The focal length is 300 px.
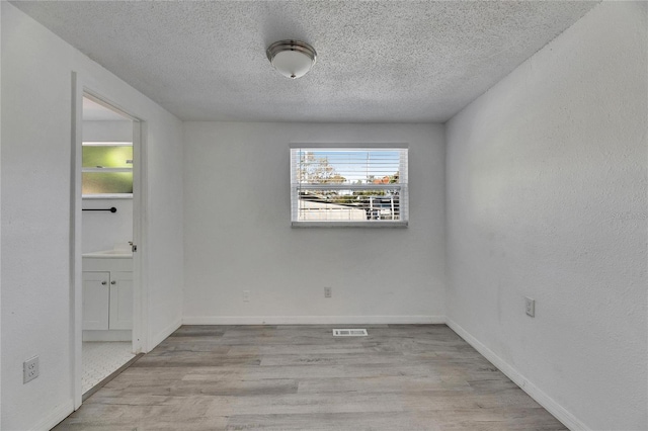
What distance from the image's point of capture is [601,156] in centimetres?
155

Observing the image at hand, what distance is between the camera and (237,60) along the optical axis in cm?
205

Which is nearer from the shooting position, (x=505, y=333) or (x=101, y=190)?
(x=505, y=333)

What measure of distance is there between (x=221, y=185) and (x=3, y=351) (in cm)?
224

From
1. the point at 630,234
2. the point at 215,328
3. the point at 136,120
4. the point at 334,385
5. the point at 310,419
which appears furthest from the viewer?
the point at 215,328

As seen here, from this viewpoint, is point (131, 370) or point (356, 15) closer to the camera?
point (356, 15)

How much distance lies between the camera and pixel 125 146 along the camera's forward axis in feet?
11.8

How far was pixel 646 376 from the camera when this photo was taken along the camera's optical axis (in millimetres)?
1347

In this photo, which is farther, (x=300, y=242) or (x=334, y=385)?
(x=300, y=242)

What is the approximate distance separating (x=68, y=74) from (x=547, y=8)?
2.78 meters

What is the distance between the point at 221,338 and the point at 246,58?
8.42ft

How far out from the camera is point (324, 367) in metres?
2.44

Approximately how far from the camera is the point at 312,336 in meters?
3.08

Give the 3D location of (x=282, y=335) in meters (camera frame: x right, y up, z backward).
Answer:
(-0.42, -1.24, -3.11)

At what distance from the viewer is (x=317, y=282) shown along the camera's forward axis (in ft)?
11.3

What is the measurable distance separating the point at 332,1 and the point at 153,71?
151 cm

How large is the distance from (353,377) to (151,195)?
2.36m

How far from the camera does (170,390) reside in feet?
7.02

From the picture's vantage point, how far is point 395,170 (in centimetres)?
354

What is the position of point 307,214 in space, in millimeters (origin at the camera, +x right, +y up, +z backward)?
(-194, 6, -3496)

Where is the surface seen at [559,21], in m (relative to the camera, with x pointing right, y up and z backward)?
(1.30, 1.07, -1.67)

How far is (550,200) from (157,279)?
10.7 feet

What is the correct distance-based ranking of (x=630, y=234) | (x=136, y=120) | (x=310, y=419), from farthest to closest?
(x=136, y=120) > (x=310, y=419) > (x=630, y=234)
